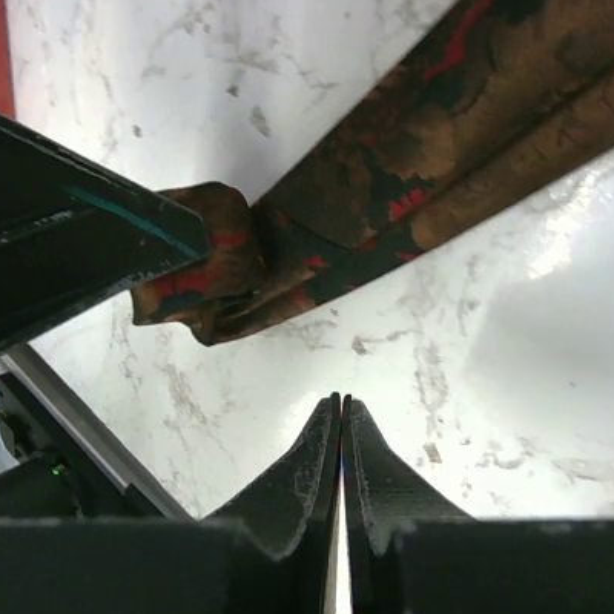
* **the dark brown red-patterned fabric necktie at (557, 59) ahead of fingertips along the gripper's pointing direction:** 0.050 m
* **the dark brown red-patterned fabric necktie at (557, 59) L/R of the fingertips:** Right
